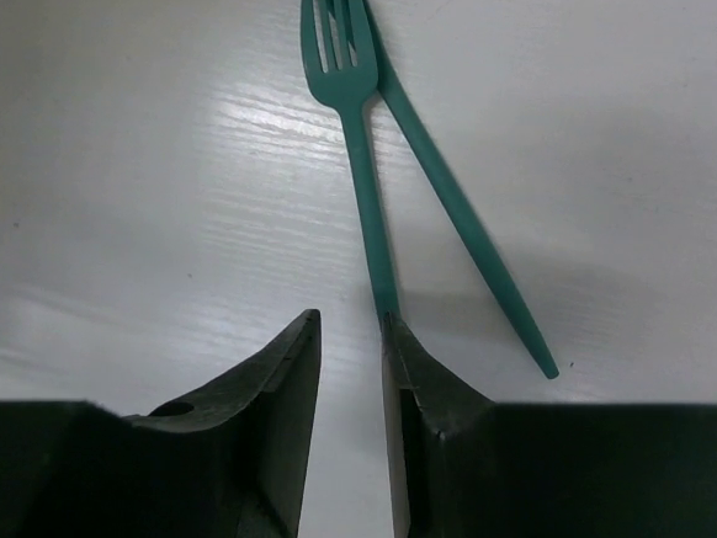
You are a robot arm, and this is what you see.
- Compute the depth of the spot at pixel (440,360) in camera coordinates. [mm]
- Around 183 mm.
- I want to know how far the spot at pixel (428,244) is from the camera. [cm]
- Around 17.4 cm.
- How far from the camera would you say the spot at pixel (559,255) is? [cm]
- Around 16.7 cm.
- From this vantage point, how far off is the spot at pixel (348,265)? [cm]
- Around 18.1 cm.
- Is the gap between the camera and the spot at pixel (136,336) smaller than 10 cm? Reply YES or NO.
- NO.
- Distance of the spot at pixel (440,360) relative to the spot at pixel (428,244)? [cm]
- Around 4.5 cm.
